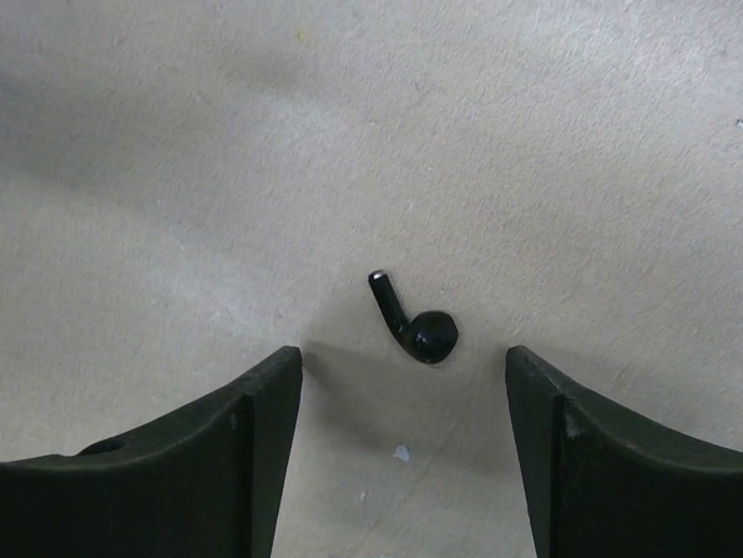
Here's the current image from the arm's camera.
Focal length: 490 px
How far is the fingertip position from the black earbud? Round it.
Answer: 1cm
